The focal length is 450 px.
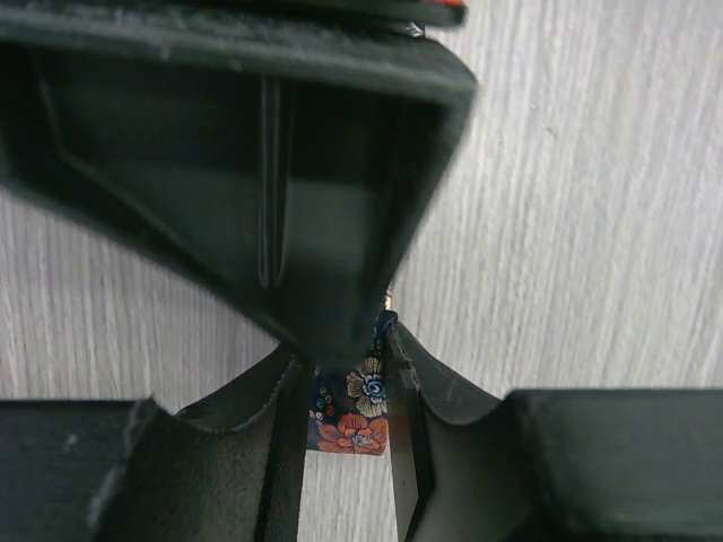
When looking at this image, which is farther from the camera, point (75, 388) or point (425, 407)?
point (75, 388)

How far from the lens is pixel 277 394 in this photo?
0.275 ft

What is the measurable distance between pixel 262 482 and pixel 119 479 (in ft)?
0.106

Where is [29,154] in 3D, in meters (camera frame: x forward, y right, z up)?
(0.062, -0.047, 0.017)

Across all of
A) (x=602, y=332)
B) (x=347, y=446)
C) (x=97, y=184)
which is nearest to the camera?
(x=97, y=184)

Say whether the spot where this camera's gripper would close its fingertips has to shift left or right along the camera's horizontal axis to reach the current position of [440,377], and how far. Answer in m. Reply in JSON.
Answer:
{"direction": "right", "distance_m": 0.020}

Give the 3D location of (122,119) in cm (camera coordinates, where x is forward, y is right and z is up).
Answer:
(6.5, -3.5, 2.3)

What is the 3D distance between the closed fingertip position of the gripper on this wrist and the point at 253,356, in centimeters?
4.9

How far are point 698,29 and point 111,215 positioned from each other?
0.656 feet

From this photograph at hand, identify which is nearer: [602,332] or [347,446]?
[347,446]

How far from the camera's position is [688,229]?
6.83 inches

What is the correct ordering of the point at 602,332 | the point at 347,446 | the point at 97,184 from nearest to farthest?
1. the point at 97,184
2. the point at 347,446
3. the point at 602,332

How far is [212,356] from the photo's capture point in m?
0.174

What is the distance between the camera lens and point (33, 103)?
6.1 centimetres

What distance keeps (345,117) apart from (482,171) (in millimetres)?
110

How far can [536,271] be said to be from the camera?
0.173 meters

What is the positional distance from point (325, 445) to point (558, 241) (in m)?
0.116

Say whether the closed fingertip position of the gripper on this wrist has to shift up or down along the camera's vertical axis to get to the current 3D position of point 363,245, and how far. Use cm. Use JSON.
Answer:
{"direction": "up", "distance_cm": 2.3}

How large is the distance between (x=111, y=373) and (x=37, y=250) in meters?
0.053

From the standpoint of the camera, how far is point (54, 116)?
2.51 inches

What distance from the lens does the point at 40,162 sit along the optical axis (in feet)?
0.209

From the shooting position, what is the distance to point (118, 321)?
16.9 centimetres

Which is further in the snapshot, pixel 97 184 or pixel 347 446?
pixel 347 446

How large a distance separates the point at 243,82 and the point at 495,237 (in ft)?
0.419

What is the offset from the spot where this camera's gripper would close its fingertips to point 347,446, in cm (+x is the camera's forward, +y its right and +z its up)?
(0.7, -0.2, -4.3)

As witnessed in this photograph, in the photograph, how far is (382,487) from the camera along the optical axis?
19.0 centimetres

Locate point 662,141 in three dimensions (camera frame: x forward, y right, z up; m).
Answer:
(0.166, 0.113, 0.050)
